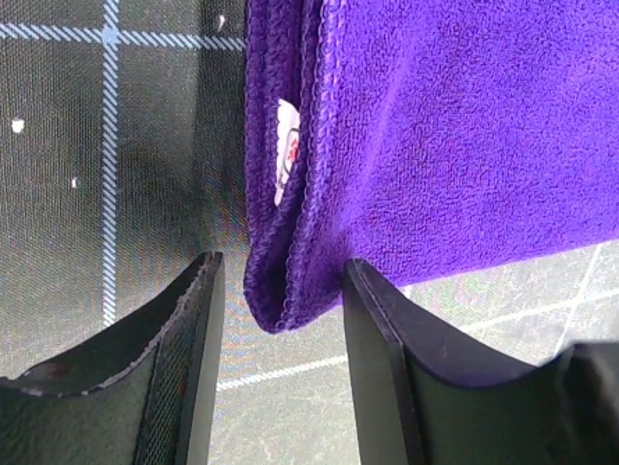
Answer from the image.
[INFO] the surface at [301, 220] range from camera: 12.3 centimeters
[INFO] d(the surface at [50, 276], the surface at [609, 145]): 18.1 centimeters
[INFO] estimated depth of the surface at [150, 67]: 12.2 centimeters
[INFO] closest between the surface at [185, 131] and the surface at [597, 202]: The surface at [185, 131]
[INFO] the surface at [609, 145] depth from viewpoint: 18.9 centimeters
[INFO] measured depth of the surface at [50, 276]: 13.4 centimeters
